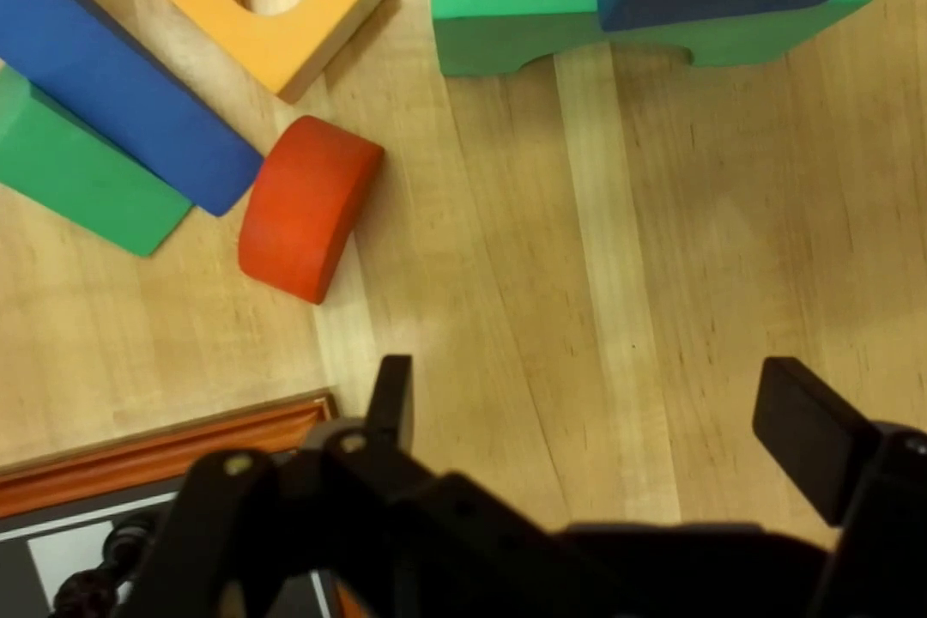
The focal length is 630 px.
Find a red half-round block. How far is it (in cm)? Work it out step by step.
Location: (306, 207)
Endpoints: (269, 285), (339, 127)
Apparent size = √((339 - 269)² + (285 - 127)²) = 173 px
Actual size ≈ 7.6 cm
Distance from the camera = focal length × actual size / apparent size = 630 × 7.6 / 173 = 27.7 cm
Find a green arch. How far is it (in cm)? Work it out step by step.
Location: (512, 43)
Endpoints: (435, 38), (811, 38)
Apparent size = 811 - 435 = 376 px
Actual size ≈ 14.9 cm
Distance from the camera = focal length × actual size / apparent size = 630 × 14.9 / 376 = 25.0 cm
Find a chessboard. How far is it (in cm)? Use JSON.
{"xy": [118, 466], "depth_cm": 29.2}
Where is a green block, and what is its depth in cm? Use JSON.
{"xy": [75, 164], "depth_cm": 25.6}
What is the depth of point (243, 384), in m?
0.31
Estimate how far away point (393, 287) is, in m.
0.30
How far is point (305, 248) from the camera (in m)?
0.26
